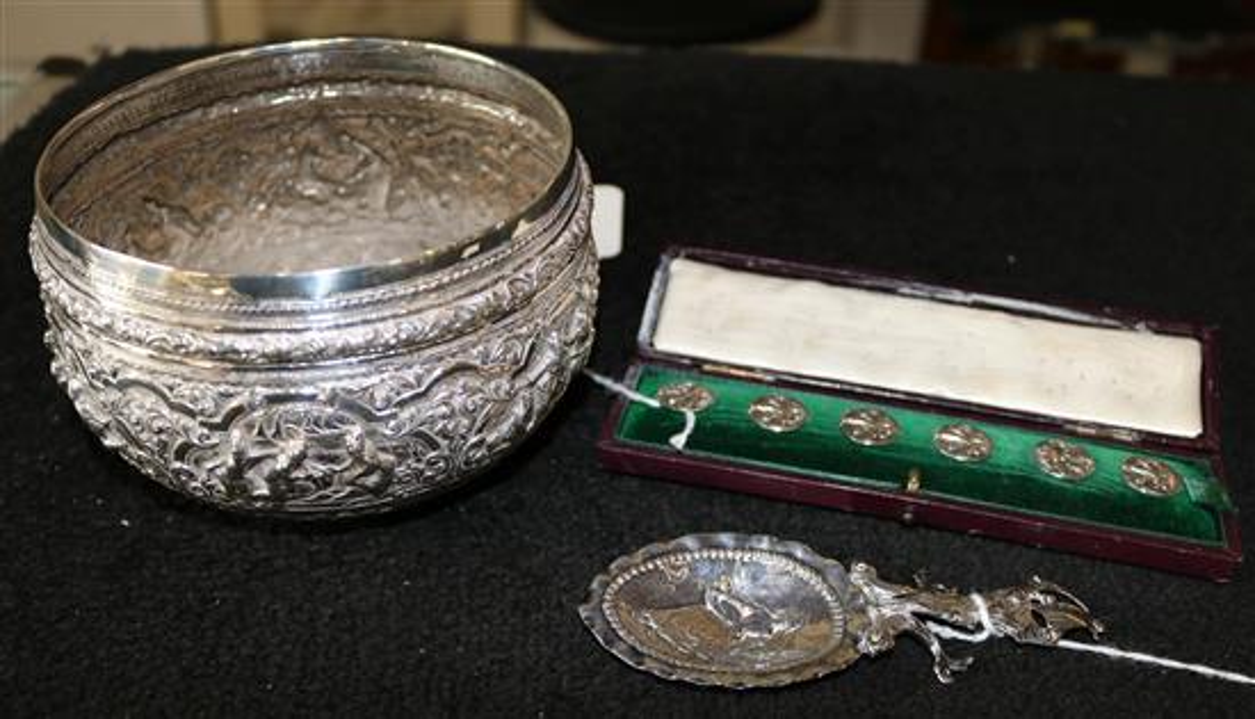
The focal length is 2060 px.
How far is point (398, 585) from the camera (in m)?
0.65
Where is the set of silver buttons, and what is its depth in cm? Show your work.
Pixel: (945, 437)
Endpoints: (658, 391), (1178, 482)
Size in pixels = √((1178 − 658)² + (482 − 391)²) = 528 px
Actual size ≈ 17.4 cm
Distance from the camera = focal length × actual size ÷ size in pixels = 2060 × 17.4 ÷ 528 = 67.9 cm
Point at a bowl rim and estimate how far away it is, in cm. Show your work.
Pixel: (327, 275)
Endpoints: (35, 215), (573, 160)
Size in pixels = √((573 − 35)² + (215 − 160)²) = 541 px
Actual size ≈ 14.9 cm
Distance from the camera = focal length × actual size ÷ size in pixels = 2060 × 14.9 ÷ 541 = 56.7 cm
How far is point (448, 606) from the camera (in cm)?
64.0
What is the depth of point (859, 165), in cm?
87.2
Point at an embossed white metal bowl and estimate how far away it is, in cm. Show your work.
Pixel: (318, 272)
Endpoints: (44, 295), (592, 245)
Size in pixels = √((592 − 44)² + (295 − 245)²) = 550 px
Actual size ≈ 16.2 cm
Distance from the camera = focal length × actual size ÷ size in pixels = 2060 × 16.2 ÷ 550 = 60.7 cm
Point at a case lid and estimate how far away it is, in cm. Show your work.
Pixel: (936, 345)
Endpoints: (649, 300), (1215, 391)
Size in pixels = √((1215 − 649)² + (391 − 300)²) = 573 px
Actual size ≈ 20.0 cm
Distance from the camera = focal length × actual size ÷ size in pixels = 2060 × 20.0 ÷ 573 = 71.9 cm
